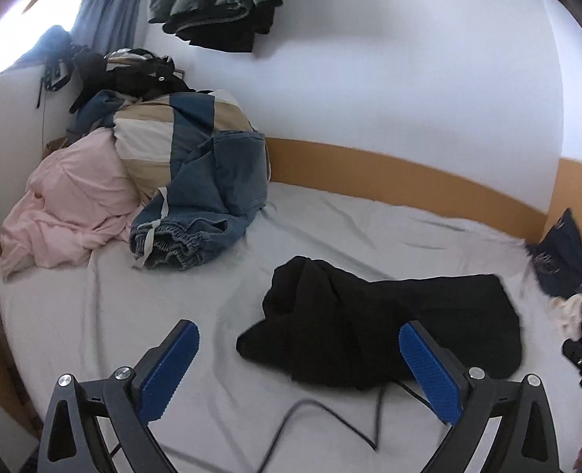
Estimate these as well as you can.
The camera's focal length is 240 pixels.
Pick the farther one: the spot at pixel <445, 246> or the spot at pixel <371, 87>.
The spot at pixel <371, 87> is deeper.

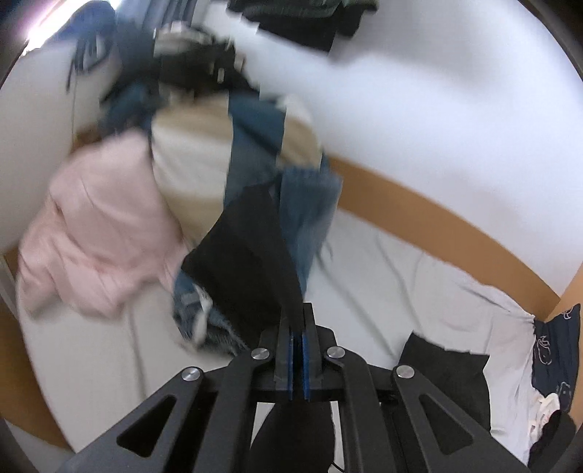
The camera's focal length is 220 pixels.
Pick the farther one: the spot at pixel <168, 296> or the spot at pixel <282, 120>.
The spot at pixel <282, 120> is deeper.

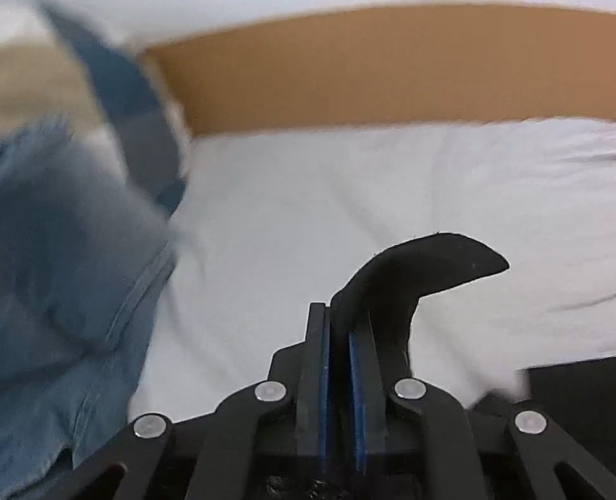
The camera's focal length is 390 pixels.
Pick the farther one: the spot at pixel <7, 104> or the spot at pixel <374, 428>.
The spot at pixel <7, 104> is deeper.

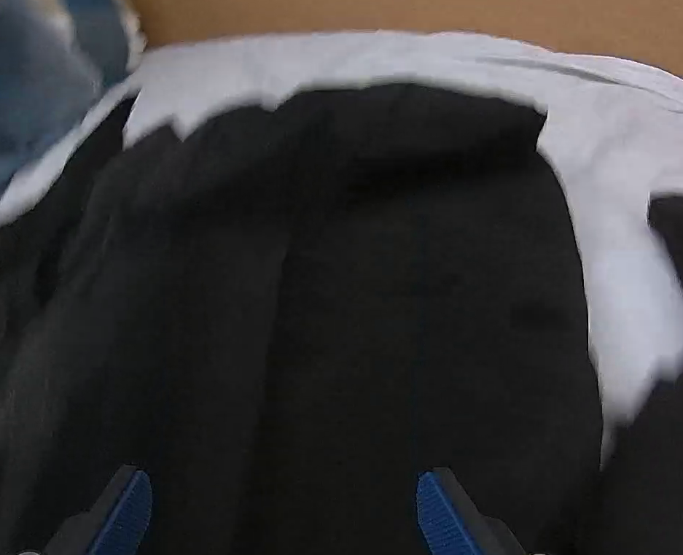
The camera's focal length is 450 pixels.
Pick the farther one: the spot at pixel <315, 203> or the spot at pixel <195, 42>.
The spot at pixel <195, 42> is deeper.

